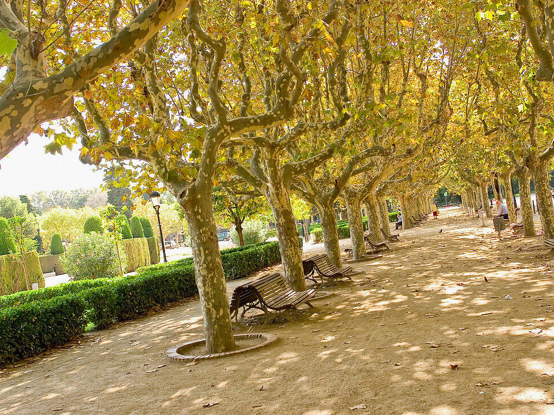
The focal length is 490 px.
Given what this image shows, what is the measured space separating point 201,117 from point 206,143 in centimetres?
288

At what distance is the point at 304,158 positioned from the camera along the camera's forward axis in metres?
12.5

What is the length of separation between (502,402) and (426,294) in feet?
20.2

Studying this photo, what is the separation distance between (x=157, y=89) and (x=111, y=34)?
1.29 meters

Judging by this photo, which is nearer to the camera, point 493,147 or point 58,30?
point 58,30

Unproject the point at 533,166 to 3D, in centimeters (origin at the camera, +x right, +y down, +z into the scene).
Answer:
(777, -125, 1504)

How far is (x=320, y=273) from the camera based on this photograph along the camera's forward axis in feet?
43.1

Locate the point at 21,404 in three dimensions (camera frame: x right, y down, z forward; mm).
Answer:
(-3247, 2505, 6200)

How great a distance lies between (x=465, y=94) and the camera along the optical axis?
20.6 meters

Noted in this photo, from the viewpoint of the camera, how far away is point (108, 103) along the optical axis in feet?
26.1

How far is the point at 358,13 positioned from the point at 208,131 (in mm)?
5154

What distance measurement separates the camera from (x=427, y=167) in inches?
1042

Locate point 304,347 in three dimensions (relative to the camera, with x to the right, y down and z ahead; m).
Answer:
(0.40, 2.03, 7.14)

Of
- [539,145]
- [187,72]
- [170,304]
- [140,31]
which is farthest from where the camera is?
[539,145]

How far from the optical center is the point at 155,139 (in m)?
7.69

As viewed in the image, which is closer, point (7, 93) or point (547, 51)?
point (7, 93)

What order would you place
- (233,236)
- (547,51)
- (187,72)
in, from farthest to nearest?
(233,236) → (187,72) → (547,51)

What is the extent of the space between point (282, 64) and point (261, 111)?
5005 mm

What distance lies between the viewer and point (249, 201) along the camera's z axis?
890 inches

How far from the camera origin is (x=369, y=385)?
5.04m

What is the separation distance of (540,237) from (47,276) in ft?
138

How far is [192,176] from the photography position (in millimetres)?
8064

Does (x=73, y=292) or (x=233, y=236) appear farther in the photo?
(x=233, y=236)
